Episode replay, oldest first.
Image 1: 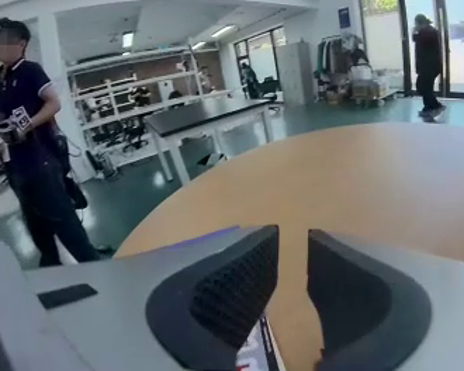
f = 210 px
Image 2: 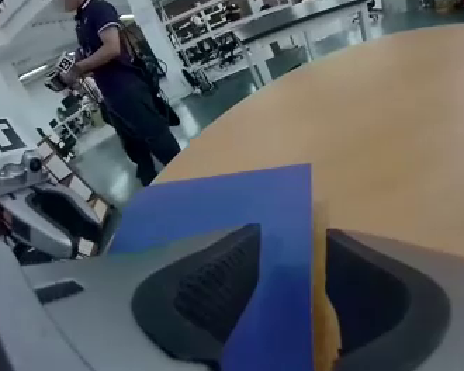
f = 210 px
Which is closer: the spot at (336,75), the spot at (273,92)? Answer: the spot at (336,75)
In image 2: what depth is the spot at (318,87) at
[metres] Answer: approx. 0.29 meters
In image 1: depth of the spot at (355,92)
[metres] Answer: approx. 3.09 meters
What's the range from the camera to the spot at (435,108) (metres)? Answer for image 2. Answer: approx. 0.15 meters
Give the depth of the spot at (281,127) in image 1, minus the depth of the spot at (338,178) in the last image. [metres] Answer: 3.24 meters
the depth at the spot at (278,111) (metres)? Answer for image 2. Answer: approx. 0.29 meters
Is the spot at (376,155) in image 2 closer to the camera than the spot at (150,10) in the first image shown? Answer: yes
